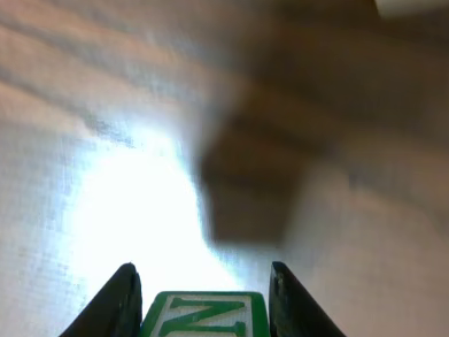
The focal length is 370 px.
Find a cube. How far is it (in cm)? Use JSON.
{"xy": [203, 327], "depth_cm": 8.0}
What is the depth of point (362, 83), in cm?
10.7
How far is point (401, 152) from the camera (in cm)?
11.1
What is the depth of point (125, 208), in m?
0.129
